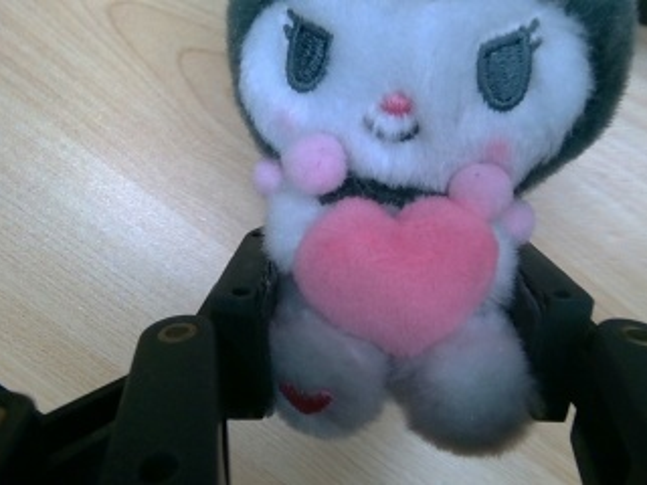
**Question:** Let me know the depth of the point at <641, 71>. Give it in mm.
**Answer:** approximately 141 millimetres

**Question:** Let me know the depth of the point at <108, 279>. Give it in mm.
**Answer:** approximately 163 millimetres

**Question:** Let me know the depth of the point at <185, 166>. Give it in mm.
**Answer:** approximately 158 millimetres

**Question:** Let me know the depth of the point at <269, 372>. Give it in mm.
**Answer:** approximately 77 millimetres

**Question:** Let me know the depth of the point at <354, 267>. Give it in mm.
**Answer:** approximately 66 millimetres

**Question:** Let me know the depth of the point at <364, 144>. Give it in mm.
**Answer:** approximately 69 millimetres

